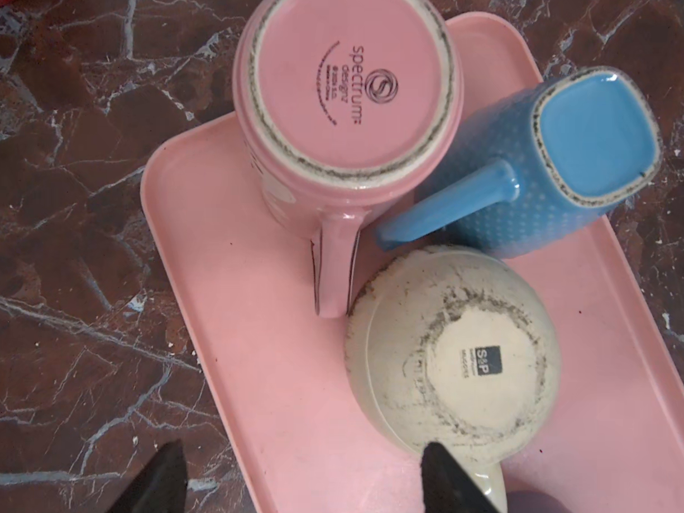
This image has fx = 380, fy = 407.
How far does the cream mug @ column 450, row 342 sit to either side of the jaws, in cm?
It comes to 6.0 cm to the right.
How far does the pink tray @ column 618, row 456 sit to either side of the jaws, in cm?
It comes to 20.1 cm to the right.
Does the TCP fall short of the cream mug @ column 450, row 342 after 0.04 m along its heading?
Yes
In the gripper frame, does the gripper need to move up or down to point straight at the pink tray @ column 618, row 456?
Go down.
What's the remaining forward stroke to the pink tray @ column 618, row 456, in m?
0.097 m ahead.
